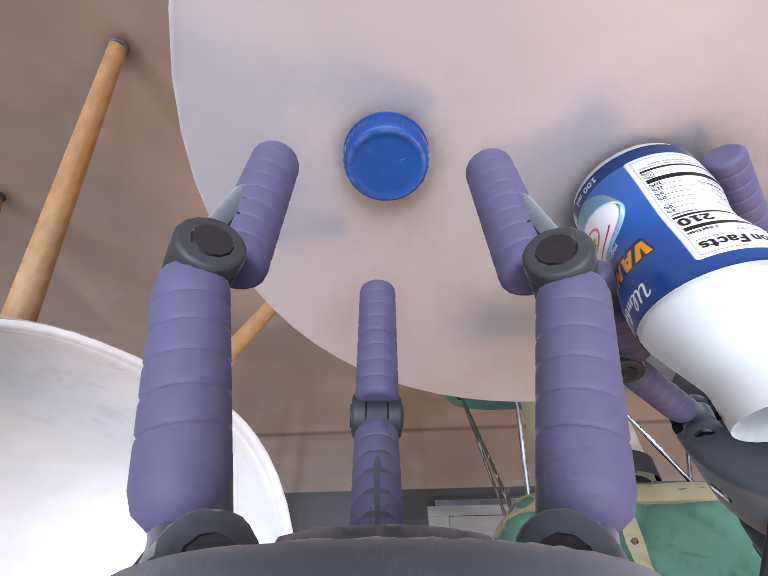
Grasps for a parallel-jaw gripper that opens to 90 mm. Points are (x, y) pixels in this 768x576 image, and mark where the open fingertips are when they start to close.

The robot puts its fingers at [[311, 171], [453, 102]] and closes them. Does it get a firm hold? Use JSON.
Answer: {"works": true}

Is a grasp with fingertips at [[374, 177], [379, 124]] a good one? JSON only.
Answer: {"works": false, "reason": "too_narrow"}

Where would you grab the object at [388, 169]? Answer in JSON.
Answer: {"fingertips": [[316, 155], [456, 152]]}

